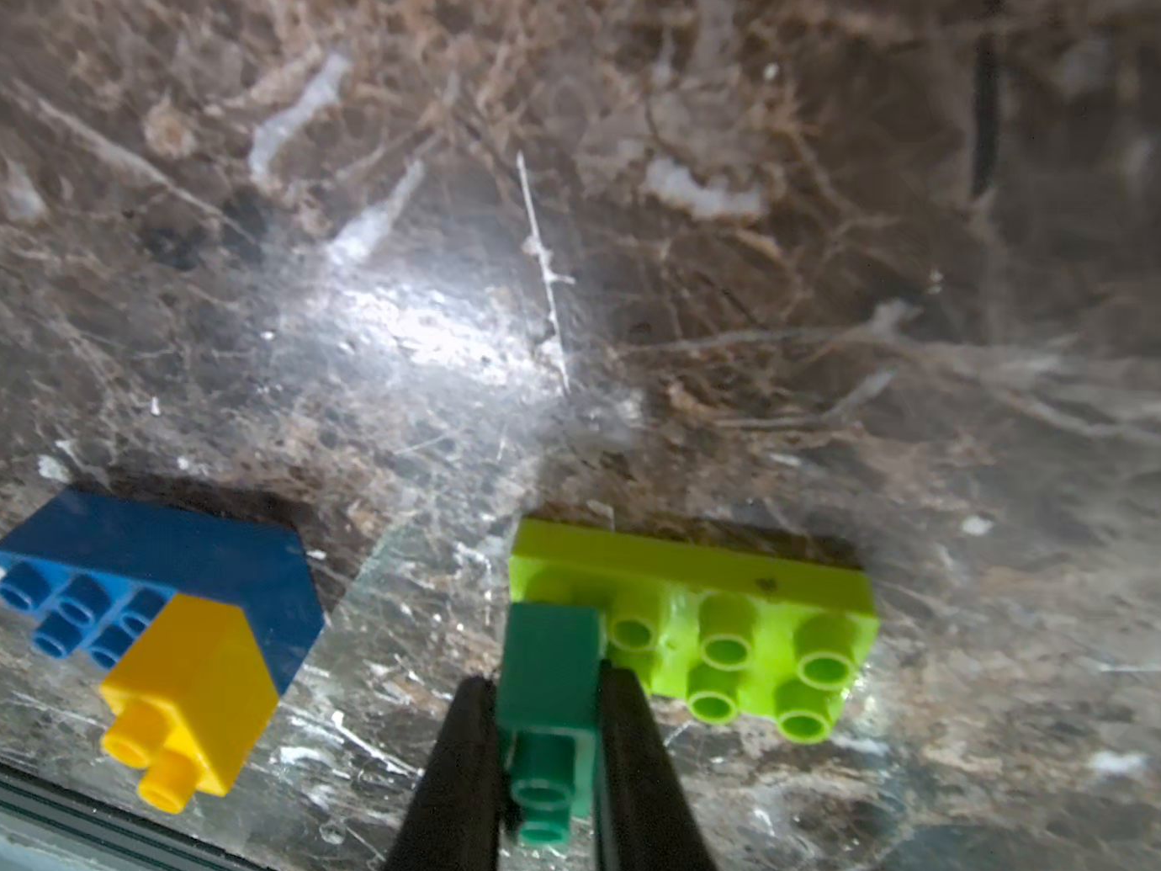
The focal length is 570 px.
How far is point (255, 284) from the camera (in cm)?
9.7
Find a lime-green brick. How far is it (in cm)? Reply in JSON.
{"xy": [737, 633], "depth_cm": 9.4}
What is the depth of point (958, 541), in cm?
9.4
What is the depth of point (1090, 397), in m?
0.08
